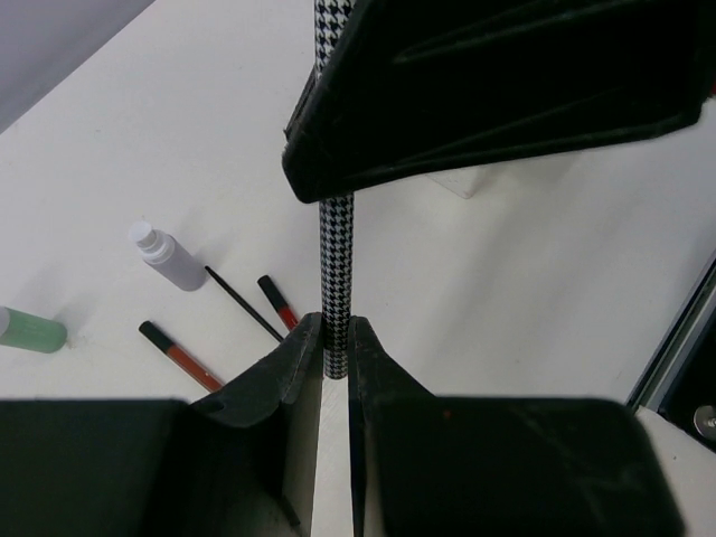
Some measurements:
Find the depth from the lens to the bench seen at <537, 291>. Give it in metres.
0.415 metres
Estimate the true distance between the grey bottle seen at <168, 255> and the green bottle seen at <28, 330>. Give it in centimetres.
14.4 centimetres
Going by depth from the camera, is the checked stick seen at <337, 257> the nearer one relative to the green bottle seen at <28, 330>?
yes
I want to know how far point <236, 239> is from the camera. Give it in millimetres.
445 millimetres
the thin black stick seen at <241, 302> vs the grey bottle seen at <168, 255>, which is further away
the thin black stick
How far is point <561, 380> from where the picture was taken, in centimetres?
38.8 centimetres
